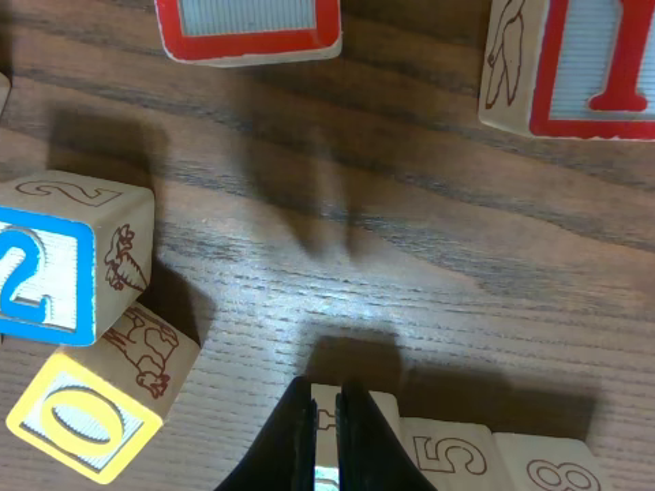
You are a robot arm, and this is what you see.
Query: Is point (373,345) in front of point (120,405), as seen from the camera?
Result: no
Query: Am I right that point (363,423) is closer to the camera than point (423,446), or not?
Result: yes
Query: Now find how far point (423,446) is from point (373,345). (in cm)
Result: Looks like 3.2 cm.
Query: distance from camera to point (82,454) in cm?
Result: Depth: 10.7 cm.
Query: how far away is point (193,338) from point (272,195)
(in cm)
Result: The distance is about 5.0 cm.
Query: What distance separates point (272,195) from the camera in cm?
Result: Roughly 11.4 cm from the viewpoint.
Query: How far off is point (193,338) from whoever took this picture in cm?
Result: I'd say 13.0 cm.
